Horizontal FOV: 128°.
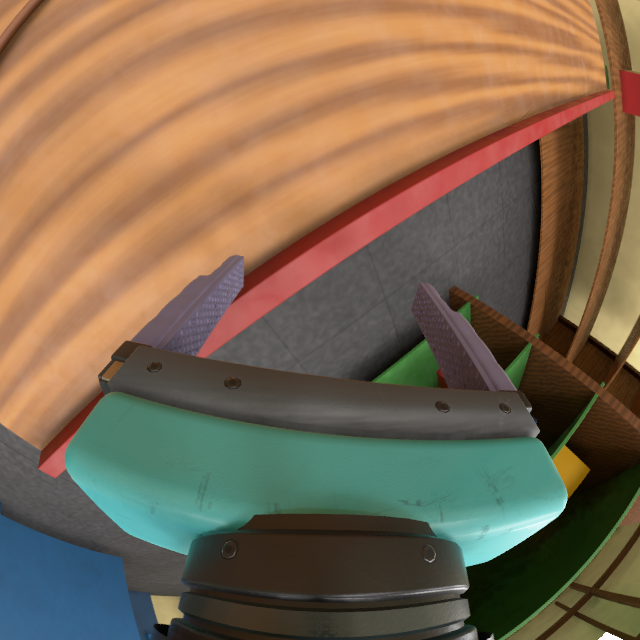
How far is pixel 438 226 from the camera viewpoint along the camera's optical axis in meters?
1.501

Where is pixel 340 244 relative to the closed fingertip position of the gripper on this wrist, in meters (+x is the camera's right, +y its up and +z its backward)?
(0.010, 0.041, -0.046)

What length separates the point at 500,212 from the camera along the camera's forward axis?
5.609ft

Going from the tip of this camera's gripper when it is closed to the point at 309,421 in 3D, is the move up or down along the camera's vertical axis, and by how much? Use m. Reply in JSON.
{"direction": "down", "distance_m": 0.051}

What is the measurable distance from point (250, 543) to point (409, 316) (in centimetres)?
183.4

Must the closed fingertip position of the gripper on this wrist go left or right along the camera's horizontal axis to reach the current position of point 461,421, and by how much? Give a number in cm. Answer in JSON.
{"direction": "right", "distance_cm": 3.1}

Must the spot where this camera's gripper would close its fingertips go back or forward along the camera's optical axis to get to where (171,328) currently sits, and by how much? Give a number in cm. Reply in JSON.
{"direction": "back", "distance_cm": 9.8}

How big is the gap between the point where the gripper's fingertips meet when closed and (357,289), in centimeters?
127.8

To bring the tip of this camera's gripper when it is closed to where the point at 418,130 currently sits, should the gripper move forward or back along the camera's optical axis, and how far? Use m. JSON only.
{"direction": "forward", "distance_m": 0.047}

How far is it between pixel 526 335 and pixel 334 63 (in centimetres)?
169.0

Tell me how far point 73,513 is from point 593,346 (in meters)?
6.344

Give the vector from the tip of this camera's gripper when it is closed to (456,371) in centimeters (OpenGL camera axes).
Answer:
(6.0, -5.3, 7.5)

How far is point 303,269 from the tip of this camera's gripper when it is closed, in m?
0.051

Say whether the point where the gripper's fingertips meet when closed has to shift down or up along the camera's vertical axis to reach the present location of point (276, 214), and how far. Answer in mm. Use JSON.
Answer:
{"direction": "up", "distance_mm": 67}

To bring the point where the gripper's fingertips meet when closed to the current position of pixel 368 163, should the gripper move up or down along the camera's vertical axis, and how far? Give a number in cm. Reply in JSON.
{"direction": "up", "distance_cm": 12.8}

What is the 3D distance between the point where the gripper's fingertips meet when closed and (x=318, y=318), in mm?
1239

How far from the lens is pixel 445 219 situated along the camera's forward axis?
1.498m

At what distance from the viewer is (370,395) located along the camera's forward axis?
0.076 metres

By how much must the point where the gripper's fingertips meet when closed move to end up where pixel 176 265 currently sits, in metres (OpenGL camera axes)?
(-0.131, 0.020, -0.017)

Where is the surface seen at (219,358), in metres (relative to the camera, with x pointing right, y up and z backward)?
(-0.476, -0.182, -1.297)
